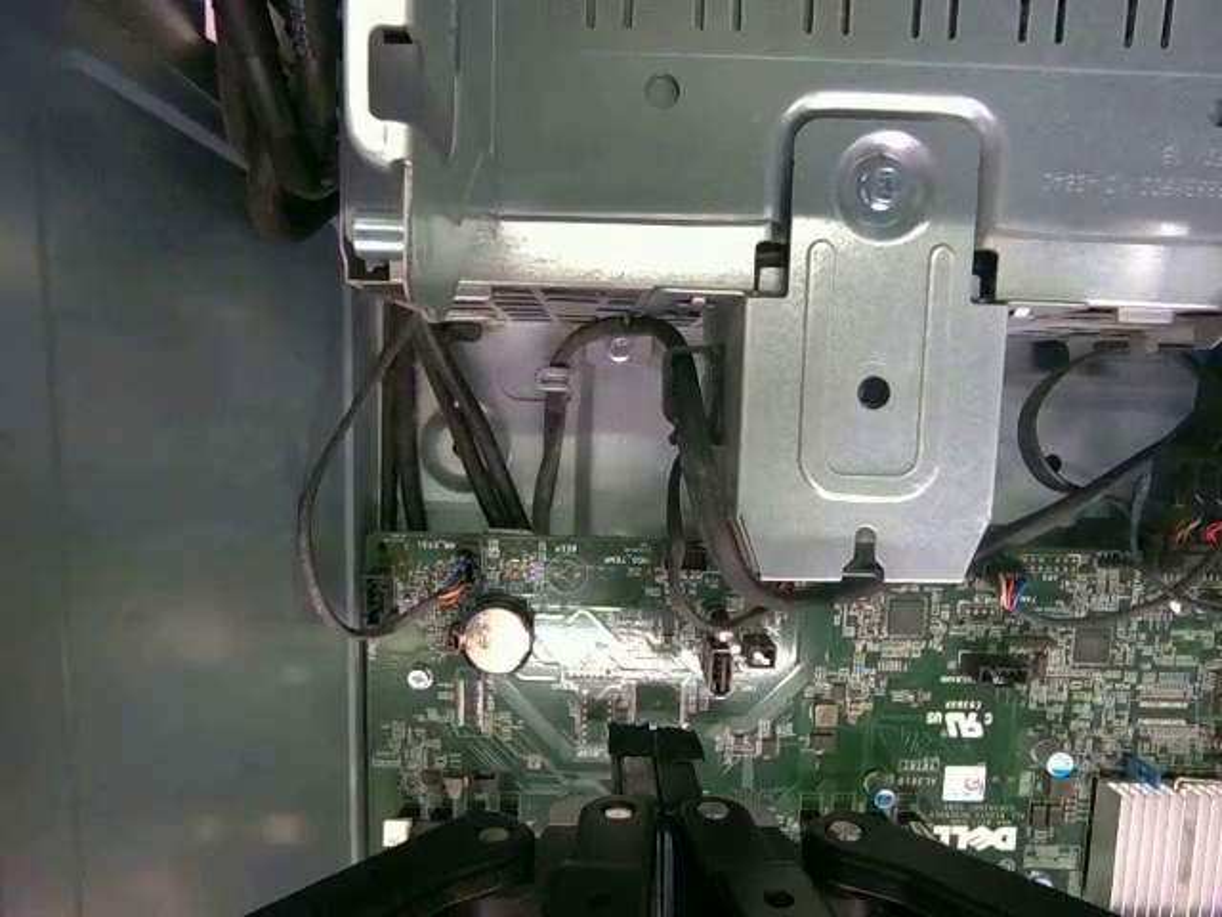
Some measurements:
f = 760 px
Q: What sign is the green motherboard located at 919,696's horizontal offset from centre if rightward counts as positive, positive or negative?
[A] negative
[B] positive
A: [B]
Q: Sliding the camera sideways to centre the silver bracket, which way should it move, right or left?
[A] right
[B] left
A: [A]
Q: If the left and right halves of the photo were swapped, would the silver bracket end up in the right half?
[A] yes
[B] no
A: [B]
